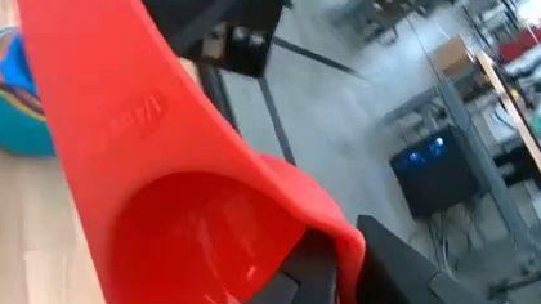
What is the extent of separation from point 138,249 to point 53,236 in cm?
23.5

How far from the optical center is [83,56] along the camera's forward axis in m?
0.095

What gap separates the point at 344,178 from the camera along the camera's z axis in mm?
2371

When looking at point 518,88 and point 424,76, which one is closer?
point 518,88

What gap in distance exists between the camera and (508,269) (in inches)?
128.35

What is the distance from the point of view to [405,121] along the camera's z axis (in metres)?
3.539

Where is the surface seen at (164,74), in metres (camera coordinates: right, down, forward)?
(-0.022, -0.016, 0.088)

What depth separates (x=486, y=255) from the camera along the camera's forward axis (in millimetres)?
2800

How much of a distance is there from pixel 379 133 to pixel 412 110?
43.4 cm

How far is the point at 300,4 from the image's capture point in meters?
3.160

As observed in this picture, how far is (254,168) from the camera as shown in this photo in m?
0.082

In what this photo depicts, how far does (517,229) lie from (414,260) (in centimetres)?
288.9

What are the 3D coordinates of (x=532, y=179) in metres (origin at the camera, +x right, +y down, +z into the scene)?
(1.716, 0.181, 2.566)

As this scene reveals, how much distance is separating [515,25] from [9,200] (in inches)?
182.08

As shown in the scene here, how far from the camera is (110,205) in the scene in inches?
3.68

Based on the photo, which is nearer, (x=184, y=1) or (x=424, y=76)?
(x=184, y=1)

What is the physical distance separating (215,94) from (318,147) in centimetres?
188.8

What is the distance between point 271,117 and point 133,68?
2.059 m

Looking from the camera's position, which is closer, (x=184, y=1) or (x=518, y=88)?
(x=184, y=1)

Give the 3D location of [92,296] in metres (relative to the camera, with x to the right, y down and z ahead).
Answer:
(-0.124, 0.102, 0.297)

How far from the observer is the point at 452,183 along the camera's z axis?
260.7 cm

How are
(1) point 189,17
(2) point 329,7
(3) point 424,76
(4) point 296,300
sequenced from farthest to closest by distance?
(3) point 424,76
(2) point 329,7
(1) point 189,17
(4) point 296,300

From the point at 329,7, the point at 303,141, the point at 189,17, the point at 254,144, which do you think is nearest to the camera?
the point at 189,17
